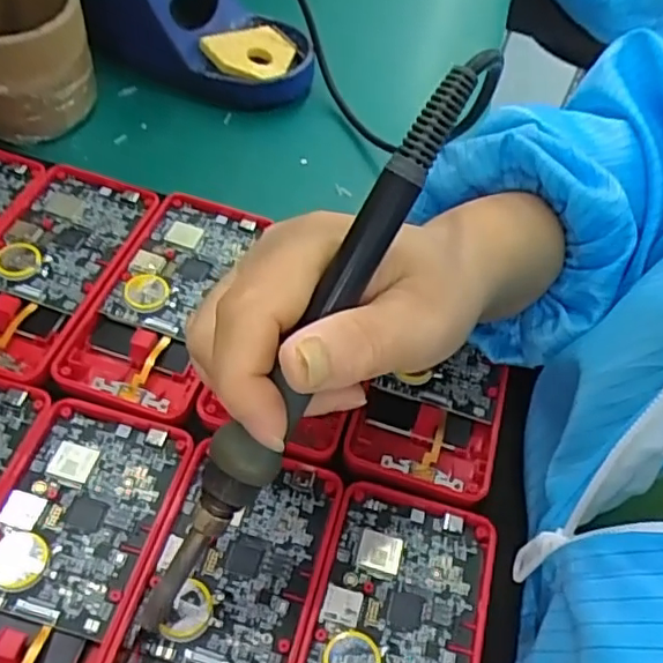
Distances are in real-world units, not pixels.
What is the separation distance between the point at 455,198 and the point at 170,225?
144 mm

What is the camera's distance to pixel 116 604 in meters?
0.242

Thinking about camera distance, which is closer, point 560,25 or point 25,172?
point 25,172

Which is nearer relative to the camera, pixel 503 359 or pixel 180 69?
pixel 503 359

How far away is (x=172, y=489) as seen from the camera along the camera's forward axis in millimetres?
267

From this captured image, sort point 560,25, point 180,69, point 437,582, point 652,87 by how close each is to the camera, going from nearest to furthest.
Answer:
point 437,582
point 652,87
point 180,69
point 560,25

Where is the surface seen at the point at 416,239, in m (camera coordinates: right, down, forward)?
(0.028, -0.030, 0.222)

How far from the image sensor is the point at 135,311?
313mm

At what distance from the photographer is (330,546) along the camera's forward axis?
0.262 metres

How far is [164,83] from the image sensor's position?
17.08 inches

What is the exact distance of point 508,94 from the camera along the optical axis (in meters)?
1.212

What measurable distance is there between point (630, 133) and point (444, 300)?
15.6 centimetres

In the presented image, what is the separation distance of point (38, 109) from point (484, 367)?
0.936 ft

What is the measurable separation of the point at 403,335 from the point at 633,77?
234mm

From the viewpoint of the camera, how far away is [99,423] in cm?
28.3

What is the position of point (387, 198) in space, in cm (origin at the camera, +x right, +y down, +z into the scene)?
(1.6, -3.8, 19.4)

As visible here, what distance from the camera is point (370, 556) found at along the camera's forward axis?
0.855 ft

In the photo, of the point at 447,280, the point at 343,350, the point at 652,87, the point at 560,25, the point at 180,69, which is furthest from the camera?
the point at 560,25

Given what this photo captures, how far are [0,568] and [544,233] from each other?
0.245 metres

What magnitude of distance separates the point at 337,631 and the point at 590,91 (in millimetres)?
284

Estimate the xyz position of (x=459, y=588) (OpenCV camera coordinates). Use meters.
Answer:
(0.049, 0.098, 0.258)

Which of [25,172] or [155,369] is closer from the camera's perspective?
[155,369]

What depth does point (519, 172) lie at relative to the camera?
0.297 m
